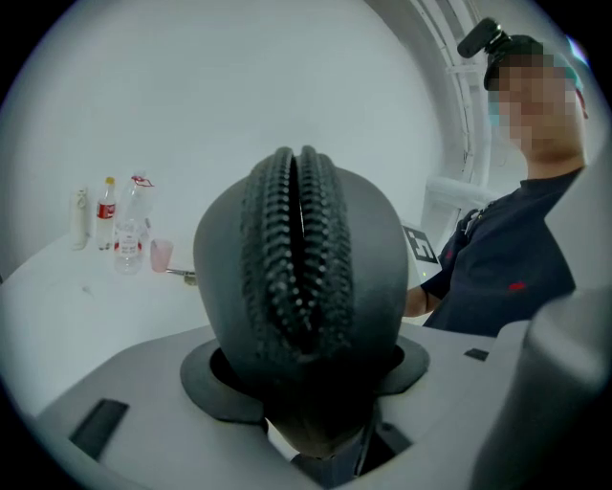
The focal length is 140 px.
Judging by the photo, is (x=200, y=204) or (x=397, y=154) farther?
(x=397, y=154)

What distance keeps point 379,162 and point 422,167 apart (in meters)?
0.702

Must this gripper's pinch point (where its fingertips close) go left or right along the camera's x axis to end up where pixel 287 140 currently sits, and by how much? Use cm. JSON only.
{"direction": "left", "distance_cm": 7.9}

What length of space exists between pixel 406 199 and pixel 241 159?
1222mm

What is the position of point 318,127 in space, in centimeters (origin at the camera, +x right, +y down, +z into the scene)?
(5.0, -47.9, 49.4)

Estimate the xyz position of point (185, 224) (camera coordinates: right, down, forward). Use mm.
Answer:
(-416, -70, 410)

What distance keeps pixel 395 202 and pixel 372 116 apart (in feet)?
2.018

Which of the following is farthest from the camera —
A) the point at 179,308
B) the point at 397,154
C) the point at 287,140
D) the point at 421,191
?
the point at 421,191

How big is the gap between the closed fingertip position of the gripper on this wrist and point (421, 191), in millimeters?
1605

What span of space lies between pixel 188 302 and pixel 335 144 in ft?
2.738

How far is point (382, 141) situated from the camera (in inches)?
26.62

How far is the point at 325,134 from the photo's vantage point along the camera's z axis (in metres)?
0.520

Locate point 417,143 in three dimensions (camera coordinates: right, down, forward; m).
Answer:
(0.893, -0.820, 0.847)

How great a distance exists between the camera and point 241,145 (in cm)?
40.2

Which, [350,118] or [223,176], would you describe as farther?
[350,118]

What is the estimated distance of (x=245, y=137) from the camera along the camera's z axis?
0.396 meters

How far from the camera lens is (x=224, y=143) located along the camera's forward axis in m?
0.372

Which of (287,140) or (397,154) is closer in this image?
(287,140)

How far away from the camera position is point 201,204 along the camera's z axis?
1.357 ft

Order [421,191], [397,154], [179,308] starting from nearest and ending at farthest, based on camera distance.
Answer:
[179,308]
[397,154]
[421,191]

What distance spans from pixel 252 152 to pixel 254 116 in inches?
5.11

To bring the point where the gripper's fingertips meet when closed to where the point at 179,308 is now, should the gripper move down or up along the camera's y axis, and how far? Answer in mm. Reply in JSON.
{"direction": "down", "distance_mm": 157}

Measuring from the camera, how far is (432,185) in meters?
1.102

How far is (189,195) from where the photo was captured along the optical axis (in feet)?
1.258

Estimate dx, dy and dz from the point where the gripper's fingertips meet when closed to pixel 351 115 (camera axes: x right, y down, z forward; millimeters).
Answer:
(203, -665, 419)

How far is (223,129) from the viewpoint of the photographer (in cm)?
35.1

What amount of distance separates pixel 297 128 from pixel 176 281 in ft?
2.314
